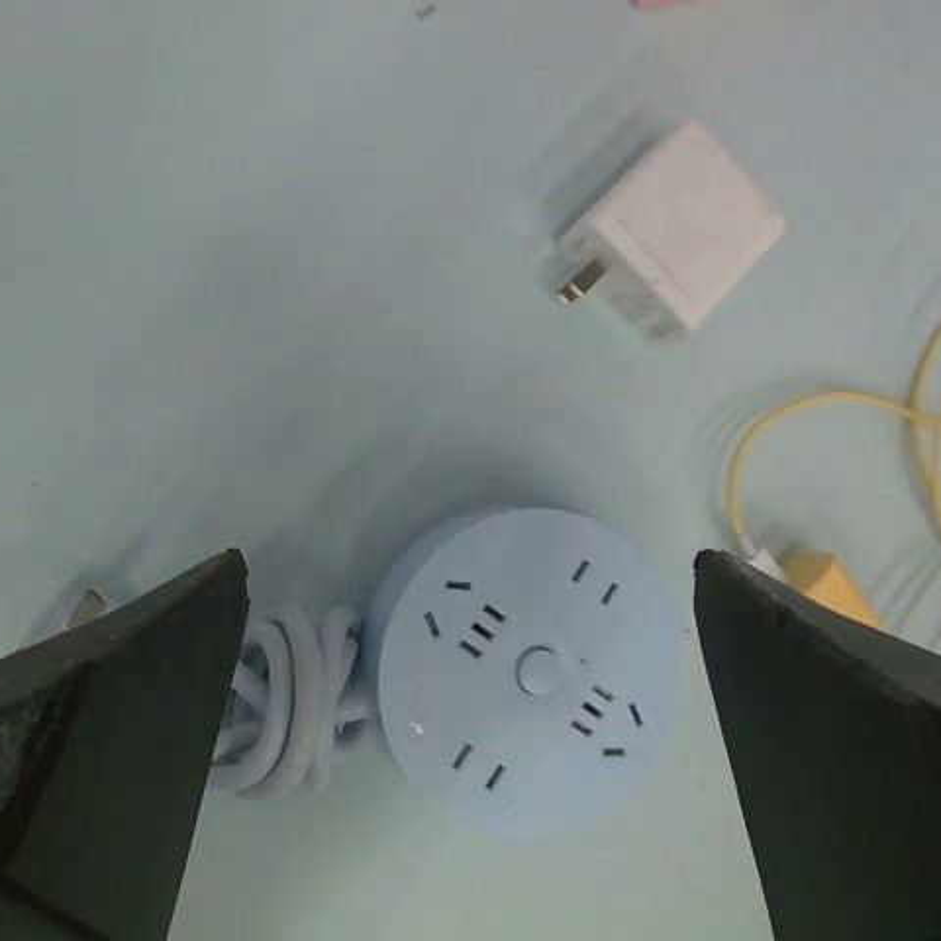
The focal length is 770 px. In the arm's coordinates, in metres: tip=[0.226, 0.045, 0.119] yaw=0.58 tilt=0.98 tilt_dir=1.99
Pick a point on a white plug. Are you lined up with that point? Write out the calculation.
White plug: pixel (687, 224)
Where the gripper would land if it went straight down: (404, 556)
Offset right in the picture ≈ 0.093 m
Offset up in the picture ≈ 0.110 m
Picture right, in the arm's axes = (cos(yaw), sin(yaw)) = (cos(0.58), sin(0.58)) = (0.836, 0.548)
Picture up, in the arm's axes = (-sin(yaw), cos(yaw)) = (-0.548, 0.836)
Move = offset right * picture right + offset up * picture up = 0.093 * (0.836, 0.548) + 0.110 * (-0.548, 0.836) = (0.017, 0.143) m
New position = tip + move = (0.226, 0.045) + (0.017, 0.143) = (0.243, 0.188) m
Length of the move = sqrt(0.017^2 + 0.143^2) = 0.144 m
Lined up (within 0.02 m)? 0.144 >= 0.02, so no
